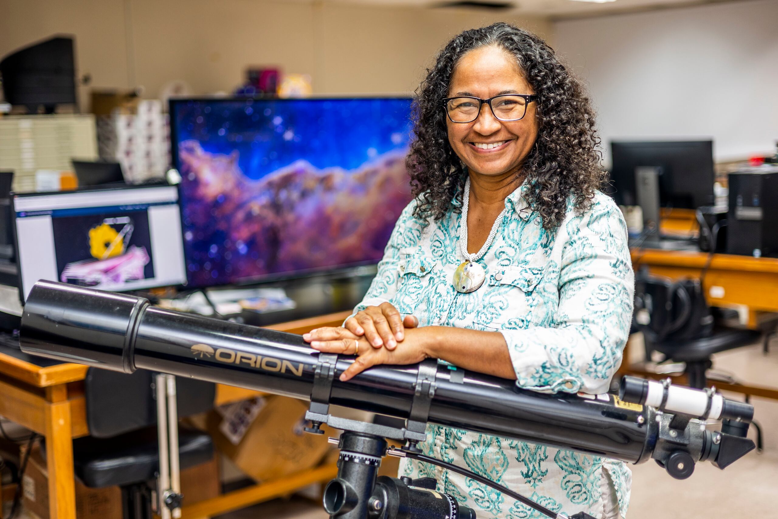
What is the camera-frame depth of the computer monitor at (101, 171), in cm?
285.9
